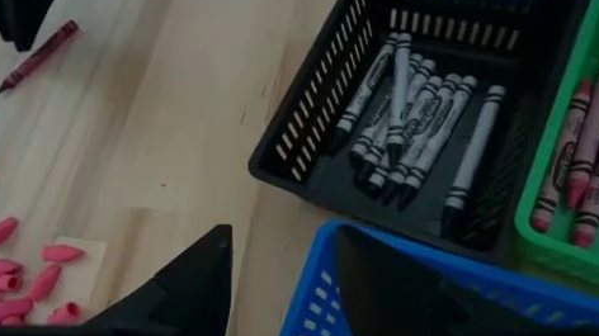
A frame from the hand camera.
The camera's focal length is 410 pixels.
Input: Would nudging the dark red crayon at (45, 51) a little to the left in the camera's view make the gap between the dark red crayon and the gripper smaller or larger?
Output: Larger
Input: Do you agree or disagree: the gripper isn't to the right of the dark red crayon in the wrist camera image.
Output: Disagree
